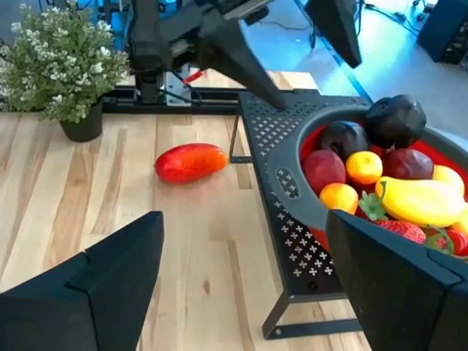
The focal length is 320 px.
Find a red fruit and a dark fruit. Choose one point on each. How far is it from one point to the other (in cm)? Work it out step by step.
Red fruit: at (322, 164), depth ≈ 27.9 cm
Dark fruit: at (395, 120), depth ≈ 30.6 cm
Offset in the image plane ≈ 9.1 cm
Depth offset = 30.6 - 27.9 = 2.7 cm
Straight-line distance = √(offset in the image plane² + depth offset²) = √(9.1² + 2.7²) = 9.5 cm
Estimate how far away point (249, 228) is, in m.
0.488
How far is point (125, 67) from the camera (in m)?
0.507
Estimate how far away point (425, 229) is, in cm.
24.8
